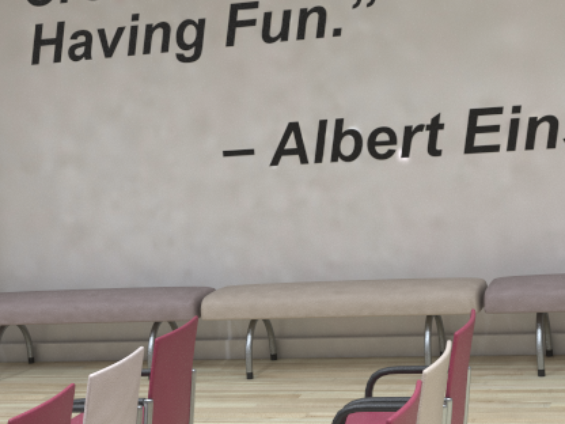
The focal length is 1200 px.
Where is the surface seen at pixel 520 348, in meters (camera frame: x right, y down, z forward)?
(1.54, 0.87, 7.83)

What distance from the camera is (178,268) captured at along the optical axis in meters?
8.57

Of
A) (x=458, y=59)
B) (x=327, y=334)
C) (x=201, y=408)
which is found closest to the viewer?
(x=201, y=408)

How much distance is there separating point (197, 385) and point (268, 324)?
68cm

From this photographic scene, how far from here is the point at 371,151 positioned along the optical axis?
802cm

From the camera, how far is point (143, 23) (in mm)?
8411

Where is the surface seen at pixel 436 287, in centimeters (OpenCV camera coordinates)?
(95, 46, 750)

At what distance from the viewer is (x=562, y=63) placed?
7.56 metres

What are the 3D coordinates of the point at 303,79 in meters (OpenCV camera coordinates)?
(0.14, -0.90, 8.11)

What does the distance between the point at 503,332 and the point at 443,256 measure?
0.62 m

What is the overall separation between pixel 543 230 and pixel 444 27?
1454 mm

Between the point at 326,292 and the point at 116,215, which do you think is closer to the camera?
the point at 326,292

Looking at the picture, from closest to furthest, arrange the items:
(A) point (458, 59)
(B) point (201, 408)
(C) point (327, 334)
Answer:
(B) point (201, 408) < (A) point (458, 59) < (C) point (327, 334)

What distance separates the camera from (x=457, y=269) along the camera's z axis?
26.1ft

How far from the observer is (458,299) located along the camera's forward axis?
7.39m

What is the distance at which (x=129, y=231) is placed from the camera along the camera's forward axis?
8650mm

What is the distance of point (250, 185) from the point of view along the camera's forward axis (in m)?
8.32

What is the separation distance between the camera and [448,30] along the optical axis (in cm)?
776

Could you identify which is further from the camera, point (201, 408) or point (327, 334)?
point (327, 334)

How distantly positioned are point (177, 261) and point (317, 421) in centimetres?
218

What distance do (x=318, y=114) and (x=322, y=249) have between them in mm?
913

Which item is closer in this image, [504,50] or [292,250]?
[504,50]

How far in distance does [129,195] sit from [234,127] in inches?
37.0
